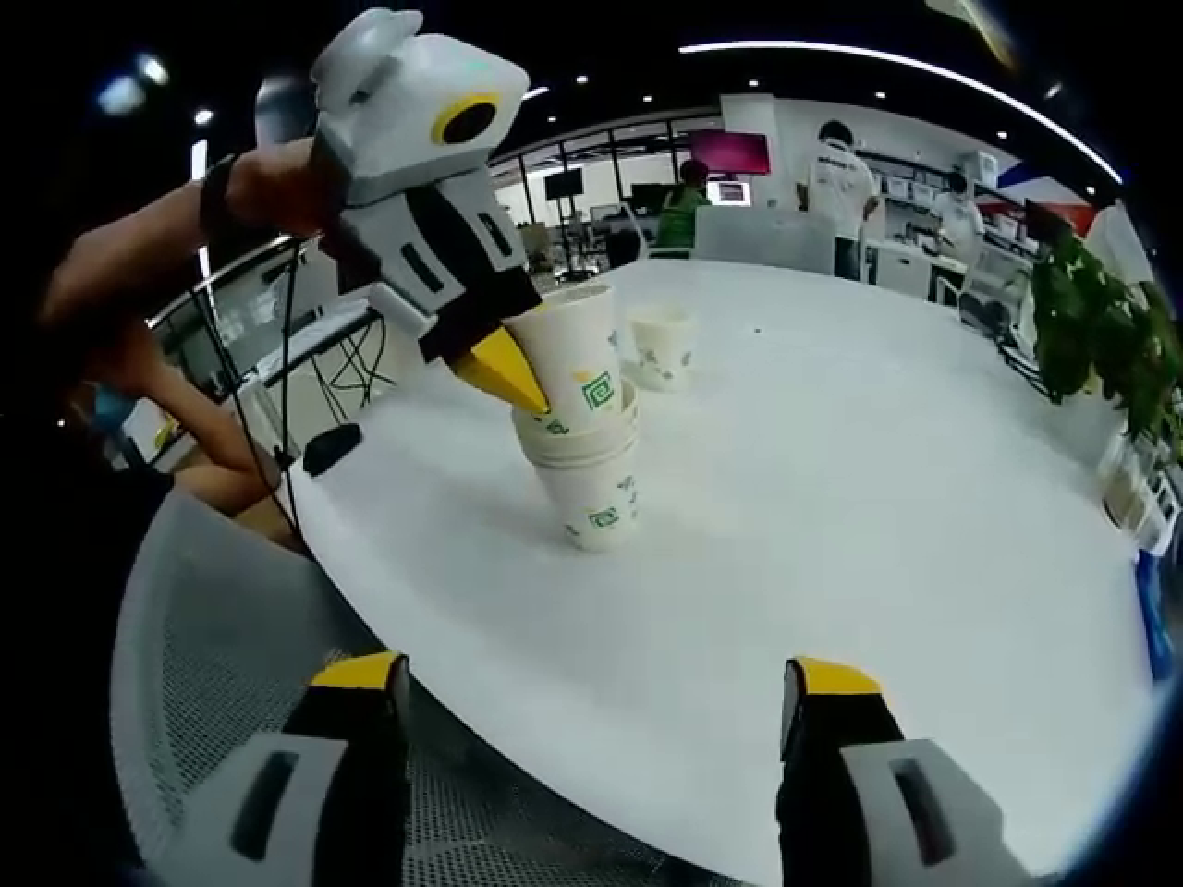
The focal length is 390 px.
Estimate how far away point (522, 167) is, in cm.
407.0
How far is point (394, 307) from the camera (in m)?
0.132
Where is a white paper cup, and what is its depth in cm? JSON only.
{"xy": [662, 331], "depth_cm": 37.1}
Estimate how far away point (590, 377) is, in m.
0.180
